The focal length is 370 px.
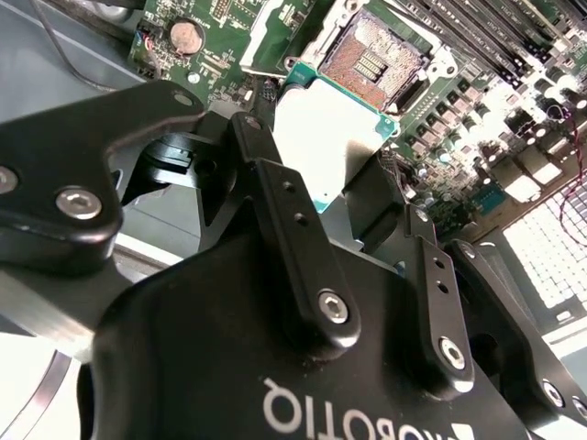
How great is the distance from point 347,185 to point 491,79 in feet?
0.527

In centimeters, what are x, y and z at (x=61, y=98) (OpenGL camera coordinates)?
(-12.8, 6.7, -20.0)

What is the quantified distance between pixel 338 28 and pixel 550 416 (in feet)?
0.726

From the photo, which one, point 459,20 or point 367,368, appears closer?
point 367,368

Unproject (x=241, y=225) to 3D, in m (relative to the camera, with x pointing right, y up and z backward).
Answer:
(-0.014, -0.002, -0.102)

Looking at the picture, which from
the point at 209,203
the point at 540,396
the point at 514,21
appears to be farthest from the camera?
the point at 514,21

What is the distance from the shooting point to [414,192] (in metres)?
0.298

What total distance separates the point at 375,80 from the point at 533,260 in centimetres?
17.4

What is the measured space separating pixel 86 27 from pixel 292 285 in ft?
0.883

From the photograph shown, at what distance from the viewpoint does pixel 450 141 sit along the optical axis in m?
0.282

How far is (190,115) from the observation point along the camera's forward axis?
4.22 inches

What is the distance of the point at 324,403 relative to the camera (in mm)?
64

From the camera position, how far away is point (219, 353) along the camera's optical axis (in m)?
0.062

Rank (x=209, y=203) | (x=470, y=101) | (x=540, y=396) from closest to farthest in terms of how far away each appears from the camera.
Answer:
1. (x=540, y=396)
2. (x=209, y=203)
3. (x=470, y=101)

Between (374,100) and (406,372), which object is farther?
(374,100)

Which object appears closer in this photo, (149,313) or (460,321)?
(149,313)

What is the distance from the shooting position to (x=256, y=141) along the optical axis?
11.4cm

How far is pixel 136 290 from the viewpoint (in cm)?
6.7

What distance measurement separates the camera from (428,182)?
1.014ft

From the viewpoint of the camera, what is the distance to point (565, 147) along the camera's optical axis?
267 millimetres

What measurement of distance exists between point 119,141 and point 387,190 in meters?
0.101

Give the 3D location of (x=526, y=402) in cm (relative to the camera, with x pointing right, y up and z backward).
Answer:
(5.8, -4.6, -8.9)

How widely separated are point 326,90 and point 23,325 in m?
0.123
